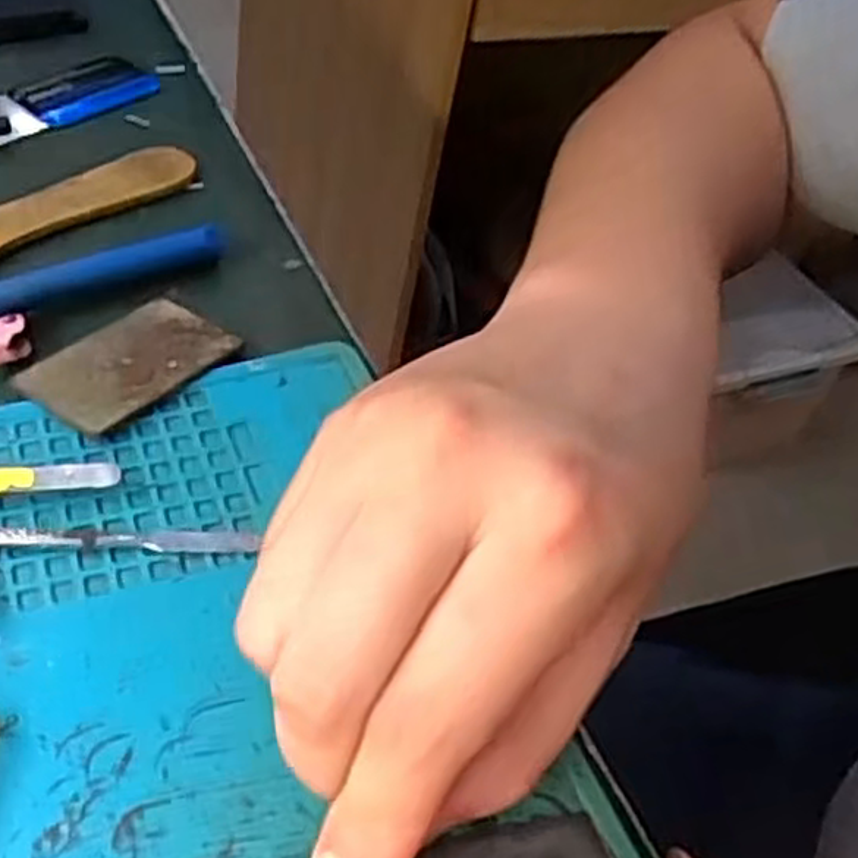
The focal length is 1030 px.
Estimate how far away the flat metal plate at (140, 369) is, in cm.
30.0
